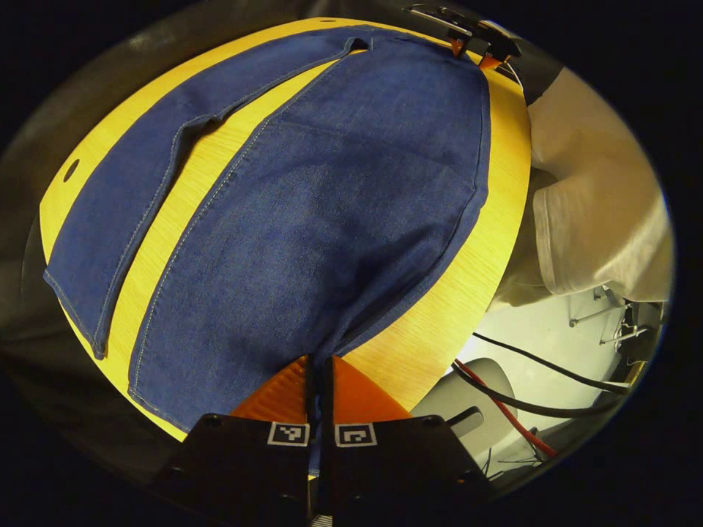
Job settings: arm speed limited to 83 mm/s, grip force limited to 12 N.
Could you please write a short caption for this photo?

A robot gripper holds part of a blue denim garment spread out on a yellow wooden surface.

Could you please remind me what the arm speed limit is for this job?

The arm speed limit for this job is 83 mm/s.

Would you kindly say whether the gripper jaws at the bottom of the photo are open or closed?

Closed, pinching the fabric.

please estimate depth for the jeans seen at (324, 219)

14.6 centimeters

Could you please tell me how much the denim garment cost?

I'm sorry, but the photo doesn't show what the garment cost, so I can't tell.

